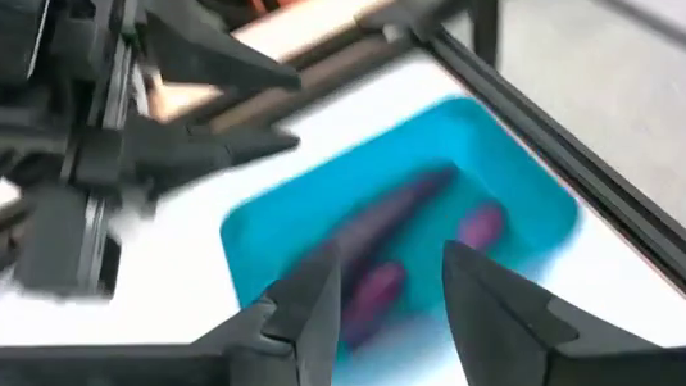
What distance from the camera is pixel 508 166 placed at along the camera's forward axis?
265 mm

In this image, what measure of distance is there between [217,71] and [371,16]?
25.1cm

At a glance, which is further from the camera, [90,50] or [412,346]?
[412,346]

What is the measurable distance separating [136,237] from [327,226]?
18.4 centimetres

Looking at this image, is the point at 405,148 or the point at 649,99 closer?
the point at 405,148

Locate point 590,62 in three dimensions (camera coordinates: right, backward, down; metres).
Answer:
(0.878, -1.425, -0.463)

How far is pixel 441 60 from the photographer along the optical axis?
0.39 meters

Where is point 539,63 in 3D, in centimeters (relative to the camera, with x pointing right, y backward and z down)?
(72.2, -148.7, -47.6)

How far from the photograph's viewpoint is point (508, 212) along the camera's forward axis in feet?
0.90

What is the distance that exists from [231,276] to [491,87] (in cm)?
24.7

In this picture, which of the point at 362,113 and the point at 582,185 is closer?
the point at 582,185

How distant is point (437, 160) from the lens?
1.005 ft

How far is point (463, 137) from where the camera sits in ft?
0.97

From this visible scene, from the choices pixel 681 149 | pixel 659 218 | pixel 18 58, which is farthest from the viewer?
pixel 681 149

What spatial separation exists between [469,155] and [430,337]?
0.13 m

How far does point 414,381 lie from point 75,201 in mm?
202

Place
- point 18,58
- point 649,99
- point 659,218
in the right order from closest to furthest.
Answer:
1. point 18,58
2. point 659,218
3. point 649,99

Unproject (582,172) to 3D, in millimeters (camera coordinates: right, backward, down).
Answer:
(159, -269, -14)

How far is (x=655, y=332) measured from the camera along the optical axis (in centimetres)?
22.6

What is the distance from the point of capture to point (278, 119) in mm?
392

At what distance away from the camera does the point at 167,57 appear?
19.5 centimetres

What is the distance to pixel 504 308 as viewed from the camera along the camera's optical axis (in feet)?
0.23

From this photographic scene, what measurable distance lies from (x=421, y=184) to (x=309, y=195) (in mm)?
79
